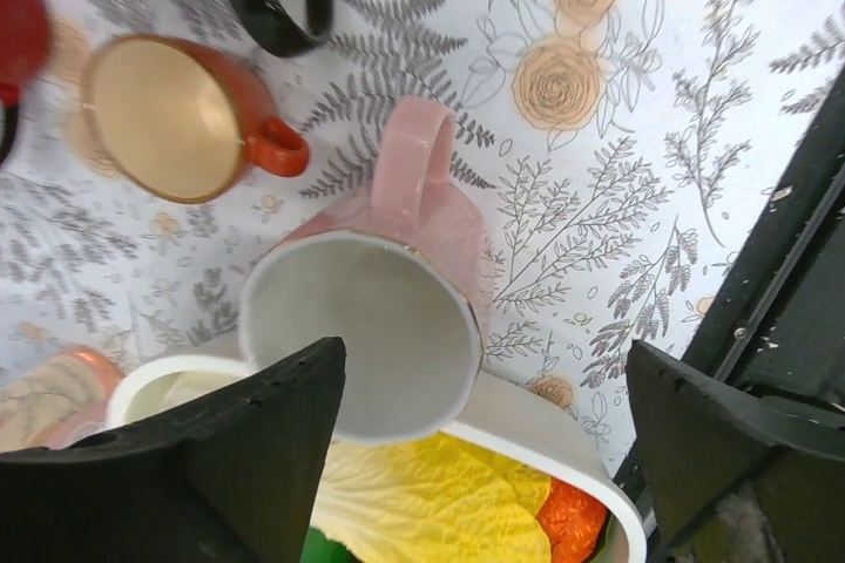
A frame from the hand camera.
<question>If the red mug at (15, 61) and the salmon mug at (184, 122) swapped places, would the red mug at (15, 61) end up farther left in the picture?</question>
<answer>No.</answer>
<question>Suppose the red mug at (15, 61) gets bumped rightward in the photo. Does that move it toward the centre?</question>
<answer>Yes.</answer>
